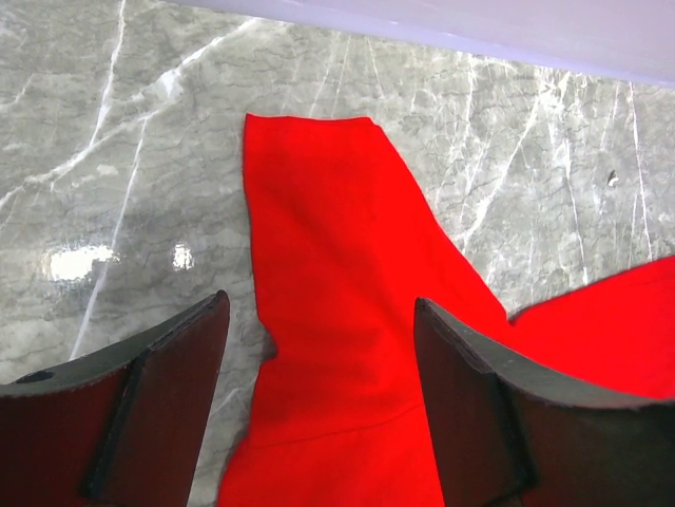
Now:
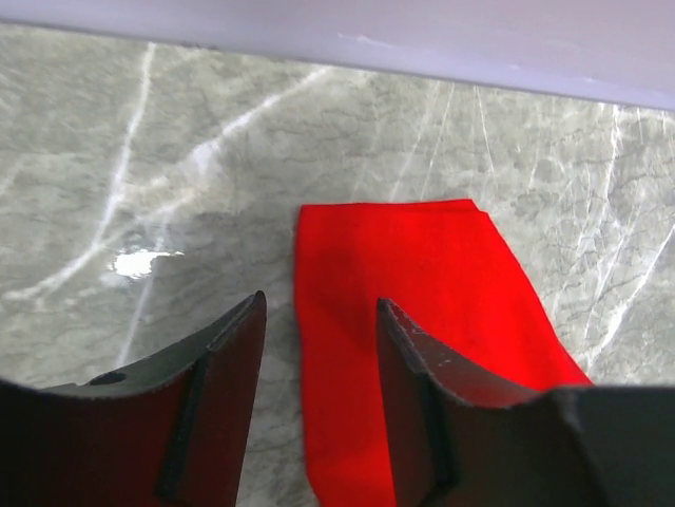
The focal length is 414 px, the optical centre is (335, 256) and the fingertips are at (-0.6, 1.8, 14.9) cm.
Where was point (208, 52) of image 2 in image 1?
[167, 3]
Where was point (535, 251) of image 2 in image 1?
[419, 158]
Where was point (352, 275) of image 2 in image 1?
[285, 169]
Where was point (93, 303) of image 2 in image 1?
[93, 186]
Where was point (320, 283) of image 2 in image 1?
[262, 175]
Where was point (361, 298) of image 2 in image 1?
[293, 186]
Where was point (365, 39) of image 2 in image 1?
out of view
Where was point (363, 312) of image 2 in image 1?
[296, 196]
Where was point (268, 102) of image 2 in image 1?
[214, 42]
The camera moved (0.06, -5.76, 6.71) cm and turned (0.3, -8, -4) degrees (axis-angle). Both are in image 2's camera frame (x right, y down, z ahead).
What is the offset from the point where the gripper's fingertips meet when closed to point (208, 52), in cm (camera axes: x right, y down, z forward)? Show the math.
Same point in image 1: (167, 3)
Lens distortion: small
Without the rotation = (167, 3) rotated by (-0.3, 8, 4) degrees = (248, 8)
Shift in y = 8 - 52 = -44 px
Pixels from centre = 8 - 256 = -248 px
Depth = (focal length × move down - pixels from centre × move ahead) / shift = (414 × (-5.76) - (-248) × 6.71) / (-44) = (-2384.64 - (-1664.08)) / (-44) = -720.56 / (-44) = 16.4 cm
Right of the camera = (x - centre x) × depth / focal length = (208 - 335) × 16.4 / 414 = -5.0 cm
Down from the camera = (y - centre y) × depth / focal length = (52 - 256) × 16.4 / 414 = -8.1 cm
Offset = (right, down, depth) - fingertips = (-5.0, -8.1, 16.4) - (-0.6, 1.8, 14.9) = (-4.4, -9.9, 1.5) cm
Would the fingertips close on that exact spot? no
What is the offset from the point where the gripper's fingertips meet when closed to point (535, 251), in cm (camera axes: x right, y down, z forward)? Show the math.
Same point in image 1: (419, 158)
Lens distortion: small
Without the rotation = (419, 158) rotated by (-0.3, 8, 4) degrees = (488, 165)
Shift in y = 165 - 251 = -86 px
Pixels from centre = 165 - 256 = -91 px
Depth = (focal length × move down - pixels from centre × move ahead) / shift = (414 × (-5.76) - (-91) × 6.71) / (-86) = (-2384.64 - (-610.61)) / (-86) = -1774.03 / (-86) = 20.6 cm
Right of the camera = (x - centre x) × depth / focal length = (535 - 335) × 20.6 / 414 = 10.0 cm
Down from the camera = (y - centre y) × depth / focal length = (251 - 256) × 20.6 / 414 = -0.2 cm
Offset = (right, down, depth) - fingertips = (10.0, -0.2, 20.6) - (-0.6, 1.8, 14.9) = (10.6, -2.0, 5.7) cm
Would the fingertips close on that exact spot? no
